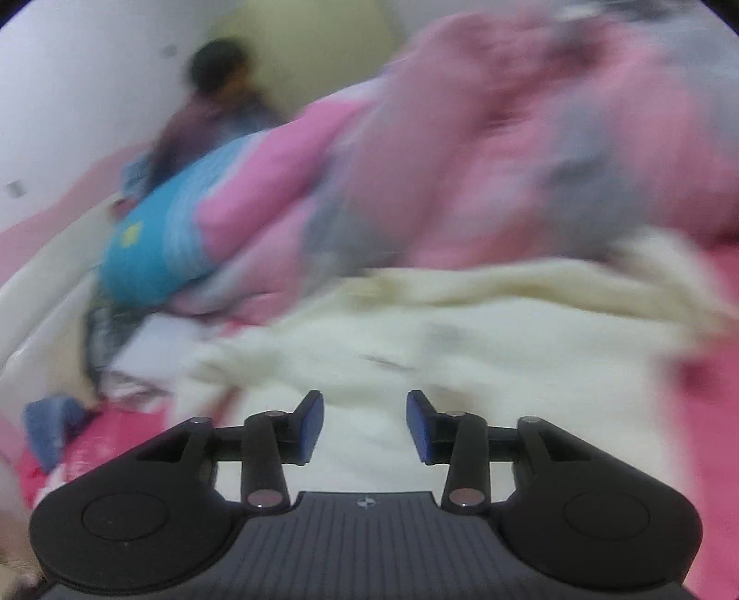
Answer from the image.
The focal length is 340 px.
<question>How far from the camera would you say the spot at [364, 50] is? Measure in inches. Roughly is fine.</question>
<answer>58in</answer>
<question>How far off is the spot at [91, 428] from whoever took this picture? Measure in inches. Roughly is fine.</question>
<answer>13in</answer>
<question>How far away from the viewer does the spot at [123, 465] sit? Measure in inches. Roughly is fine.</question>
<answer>2in</answer>
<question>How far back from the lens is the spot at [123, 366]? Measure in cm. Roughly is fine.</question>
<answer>33cm</answer>
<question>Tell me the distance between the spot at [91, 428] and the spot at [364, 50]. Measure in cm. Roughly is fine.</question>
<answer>198cm</answer>
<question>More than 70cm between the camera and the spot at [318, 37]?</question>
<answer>Yep</answer>
